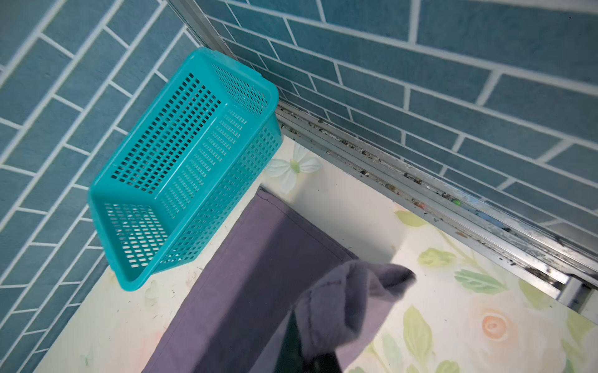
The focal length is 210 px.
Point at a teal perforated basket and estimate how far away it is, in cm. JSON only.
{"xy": [202, 143], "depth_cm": 48.2}
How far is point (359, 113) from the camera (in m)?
0.32
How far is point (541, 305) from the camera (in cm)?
22.5
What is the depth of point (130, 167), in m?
0.43
